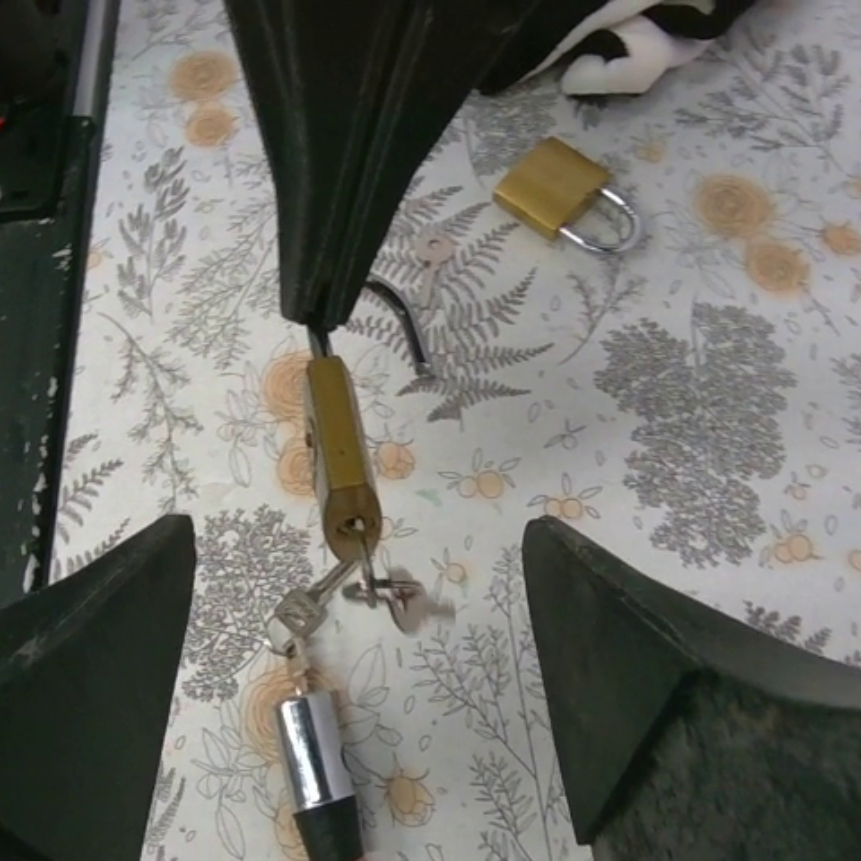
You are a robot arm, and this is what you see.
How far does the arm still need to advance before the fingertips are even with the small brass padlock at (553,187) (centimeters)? 26.3 centimeters
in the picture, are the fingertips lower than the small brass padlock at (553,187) yes
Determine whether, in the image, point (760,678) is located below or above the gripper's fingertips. below
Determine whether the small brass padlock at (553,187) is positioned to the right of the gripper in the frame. yes
